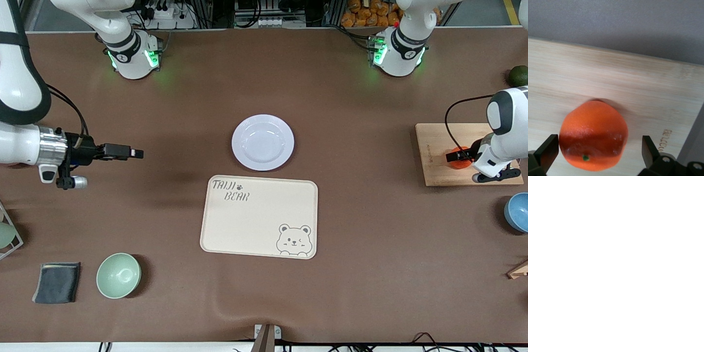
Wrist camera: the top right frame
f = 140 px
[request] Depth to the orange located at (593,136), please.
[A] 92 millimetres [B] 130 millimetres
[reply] B
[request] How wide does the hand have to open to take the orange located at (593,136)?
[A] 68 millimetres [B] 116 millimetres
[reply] A
